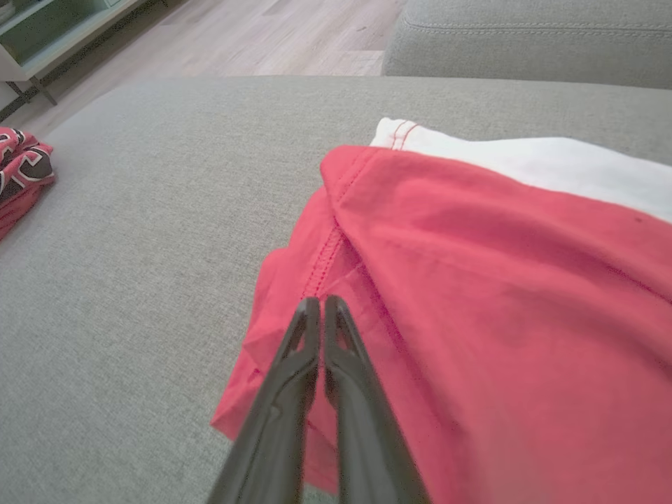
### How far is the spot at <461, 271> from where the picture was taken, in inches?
The depth is 4.9 inches.

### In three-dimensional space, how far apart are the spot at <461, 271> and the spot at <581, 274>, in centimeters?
Straight line: 4.3 centimeters.

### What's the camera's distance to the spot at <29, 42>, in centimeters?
Its depth is about 155.7 centimeters.

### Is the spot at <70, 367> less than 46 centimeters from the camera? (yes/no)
yes

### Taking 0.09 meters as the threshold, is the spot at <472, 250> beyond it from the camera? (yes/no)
yes

